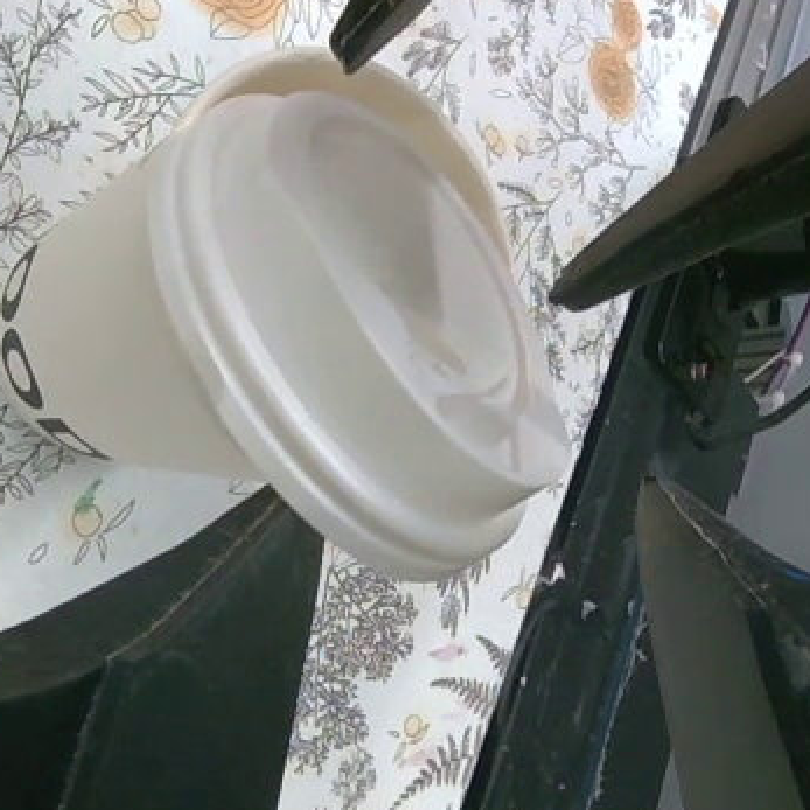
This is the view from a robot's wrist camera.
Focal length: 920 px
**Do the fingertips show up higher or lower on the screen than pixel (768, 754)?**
Higher

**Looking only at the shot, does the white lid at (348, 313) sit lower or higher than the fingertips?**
Higher

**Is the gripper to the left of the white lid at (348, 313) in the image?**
No

